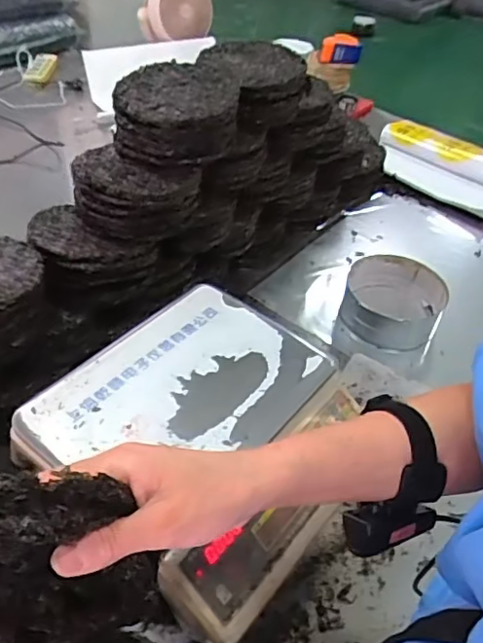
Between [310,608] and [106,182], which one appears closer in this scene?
[310,608]

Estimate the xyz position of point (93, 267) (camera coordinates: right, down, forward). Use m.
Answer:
(-0.230, -0.083, 0.876)

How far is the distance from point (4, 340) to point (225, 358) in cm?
32.4

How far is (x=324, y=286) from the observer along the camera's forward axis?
1.260 m

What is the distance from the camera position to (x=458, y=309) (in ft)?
4.437

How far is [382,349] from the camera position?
1.140 m

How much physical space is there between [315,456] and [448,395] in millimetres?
143

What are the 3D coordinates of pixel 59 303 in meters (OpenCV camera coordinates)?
(-0.293, -0.028, 0.907)

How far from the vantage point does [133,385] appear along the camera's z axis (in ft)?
2.130

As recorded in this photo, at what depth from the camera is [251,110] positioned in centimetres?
105.1

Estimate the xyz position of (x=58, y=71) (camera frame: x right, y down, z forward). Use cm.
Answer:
(-64.3, -88.1, 199.7)

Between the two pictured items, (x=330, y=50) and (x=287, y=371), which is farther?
(x=330, y=50)

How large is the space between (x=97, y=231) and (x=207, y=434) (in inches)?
17.92

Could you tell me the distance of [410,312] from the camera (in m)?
1.276

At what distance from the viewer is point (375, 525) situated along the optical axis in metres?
0.406

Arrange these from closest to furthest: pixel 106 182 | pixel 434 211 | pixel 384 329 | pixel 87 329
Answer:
pixel 106 182, pixel 87 329, pixel 384 329, pixel 434 211

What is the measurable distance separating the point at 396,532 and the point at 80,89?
186.5 cm

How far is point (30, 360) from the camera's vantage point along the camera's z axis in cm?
84.4

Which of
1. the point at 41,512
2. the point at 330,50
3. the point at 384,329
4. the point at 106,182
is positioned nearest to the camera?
the point at 41,512

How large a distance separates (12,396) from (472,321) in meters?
1.029

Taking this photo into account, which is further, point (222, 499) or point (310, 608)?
point (310, 608)

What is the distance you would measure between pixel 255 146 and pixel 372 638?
0.838 m

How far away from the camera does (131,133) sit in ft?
2.981
